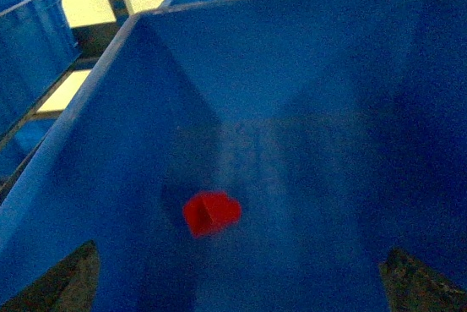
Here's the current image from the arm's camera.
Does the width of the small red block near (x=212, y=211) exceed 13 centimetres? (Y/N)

N.

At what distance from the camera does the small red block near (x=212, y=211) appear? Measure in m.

0.366 metres or so.

